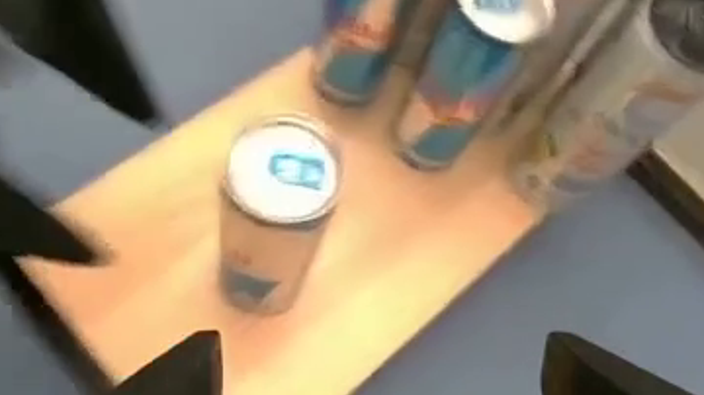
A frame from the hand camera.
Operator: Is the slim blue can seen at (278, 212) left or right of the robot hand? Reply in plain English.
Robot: Left!
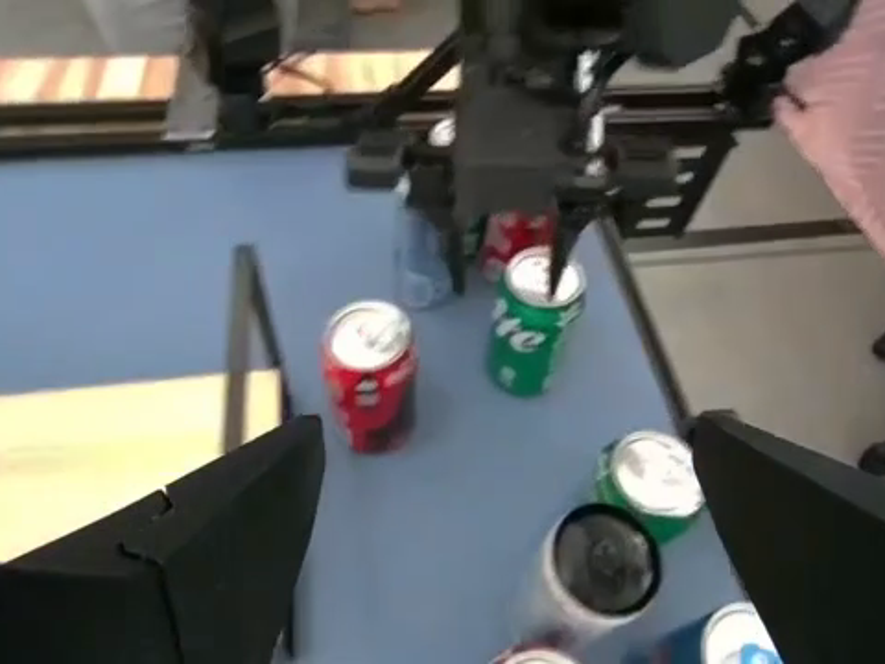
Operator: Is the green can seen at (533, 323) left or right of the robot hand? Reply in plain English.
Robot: Right!
